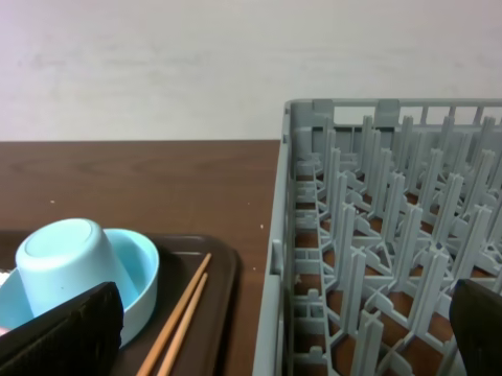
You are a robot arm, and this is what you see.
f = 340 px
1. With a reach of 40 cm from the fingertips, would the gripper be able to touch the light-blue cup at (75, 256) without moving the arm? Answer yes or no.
yes
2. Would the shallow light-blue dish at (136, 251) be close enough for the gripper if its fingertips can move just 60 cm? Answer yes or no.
yes
